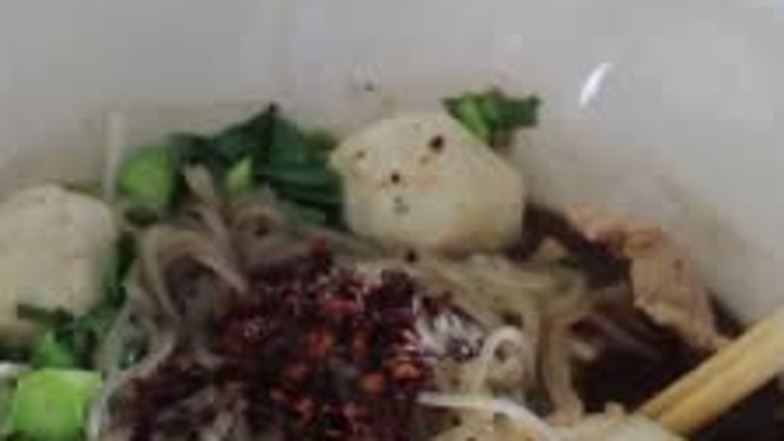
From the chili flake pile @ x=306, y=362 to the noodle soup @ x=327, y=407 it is 0.7 centimetres.
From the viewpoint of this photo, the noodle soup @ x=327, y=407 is 39.7 centimetres away.
